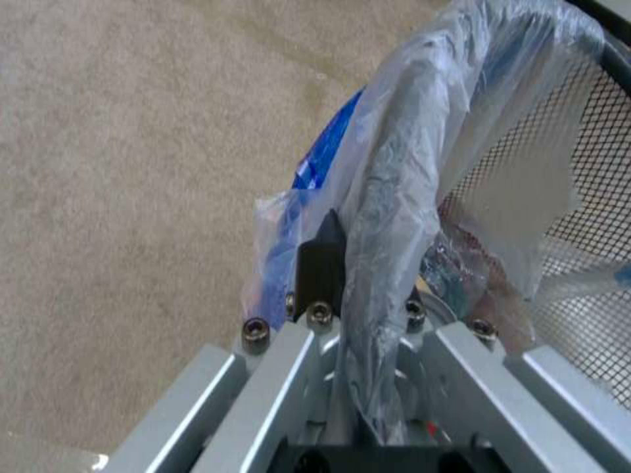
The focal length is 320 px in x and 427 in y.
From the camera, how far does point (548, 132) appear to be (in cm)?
15.5

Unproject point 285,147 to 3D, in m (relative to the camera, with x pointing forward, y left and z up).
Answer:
(0.583, 0.055, 0.117)

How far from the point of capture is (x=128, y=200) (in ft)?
1.53

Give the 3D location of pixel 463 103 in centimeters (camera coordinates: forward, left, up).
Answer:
(11.5, -5.3, 3.5)

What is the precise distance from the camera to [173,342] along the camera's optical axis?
41.8 centimetres

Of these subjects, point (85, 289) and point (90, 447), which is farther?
point (85, 289)

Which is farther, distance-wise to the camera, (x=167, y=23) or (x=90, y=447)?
(x=167, y=23)

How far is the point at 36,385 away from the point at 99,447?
9.0 centimetres

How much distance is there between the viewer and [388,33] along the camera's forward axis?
0.80 meters

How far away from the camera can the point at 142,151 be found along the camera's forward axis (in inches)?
19.75

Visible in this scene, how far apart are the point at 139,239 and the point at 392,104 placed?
44.2 centimetres

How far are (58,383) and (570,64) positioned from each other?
50.2 centimetres

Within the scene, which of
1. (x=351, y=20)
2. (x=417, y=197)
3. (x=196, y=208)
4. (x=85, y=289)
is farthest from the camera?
(x=351, y=20)

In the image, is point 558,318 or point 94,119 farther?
point 94,119

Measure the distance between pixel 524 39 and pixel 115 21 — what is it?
2.205ft

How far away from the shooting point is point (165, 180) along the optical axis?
495mm

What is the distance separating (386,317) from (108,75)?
609mm

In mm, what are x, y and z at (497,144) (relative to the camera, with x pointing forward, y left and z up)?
(164, -93, 34)

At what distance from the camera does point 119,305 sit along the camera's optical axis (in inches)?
16.38

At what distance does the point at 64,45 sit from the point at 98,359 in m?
0.40

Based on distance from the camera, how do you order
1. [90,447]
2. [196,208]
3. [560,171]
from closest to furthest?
1. [560,171]
2. [90,447]
3. [196,208]

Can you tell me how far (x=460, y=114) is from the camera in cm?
11.7

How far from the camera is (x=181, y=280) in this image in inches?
17.67
